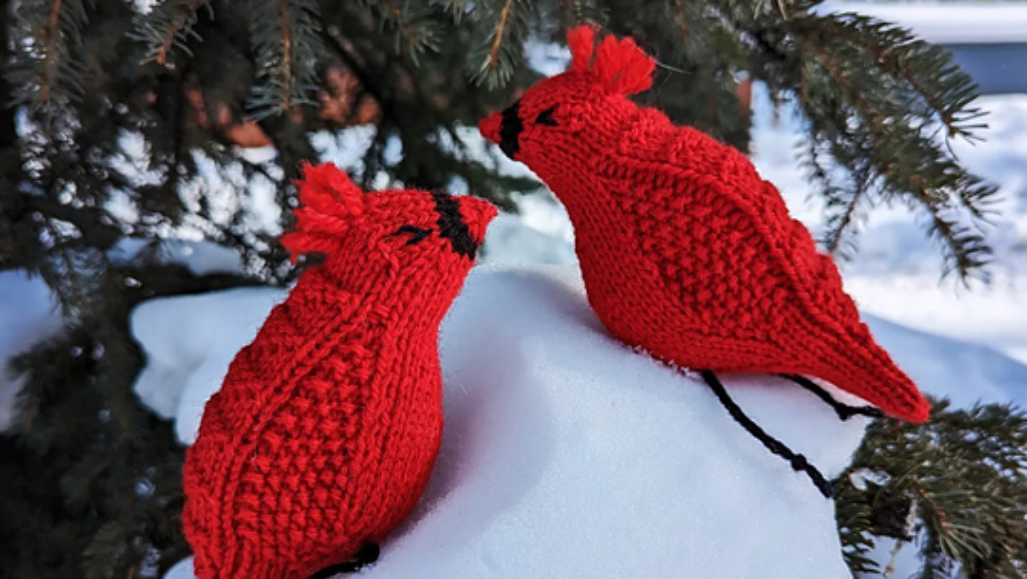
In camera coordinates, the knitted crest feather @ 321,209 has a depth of 377 mm.
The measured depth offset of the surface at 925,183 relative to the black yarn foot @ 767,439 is 114 mm.
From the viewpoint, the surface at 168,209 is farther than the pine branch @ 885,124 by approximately 88 mm.
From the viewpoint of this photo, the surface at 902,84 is 540 mm away.
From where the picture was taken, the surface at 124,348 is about 582 mm away.
